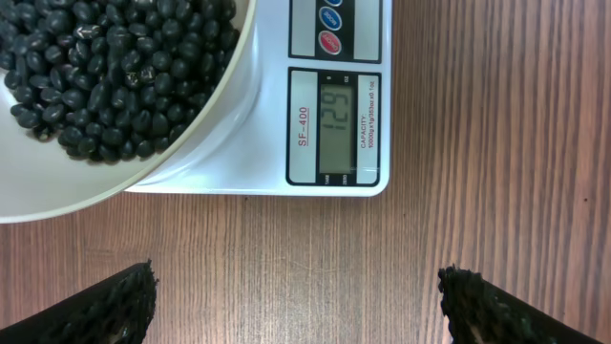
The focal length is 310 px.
the white bowl at pixel 52,184 distance from viewpoint	13 centimeters
the white bowl at pixel 52,184 side relative to gripper (left/right)	left
gap fingertips the white scale at pixel 306,148	10 centimeters
